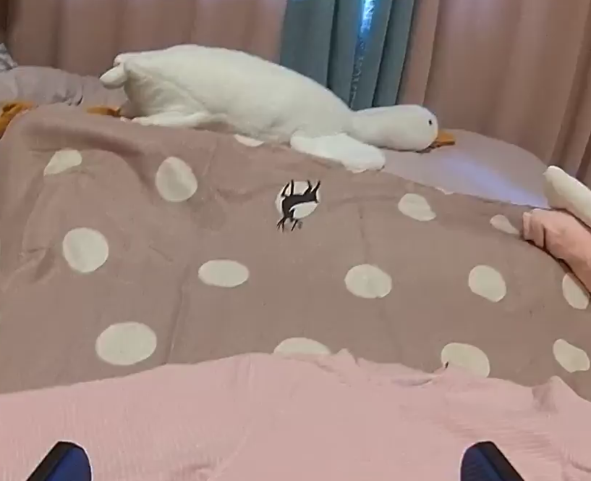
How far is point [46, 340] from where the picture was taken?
42.1cm

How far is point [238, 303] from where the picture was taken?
53.8cm

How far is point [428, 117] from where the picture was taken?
112.0cm

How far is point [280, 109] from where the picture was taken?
82.1cm

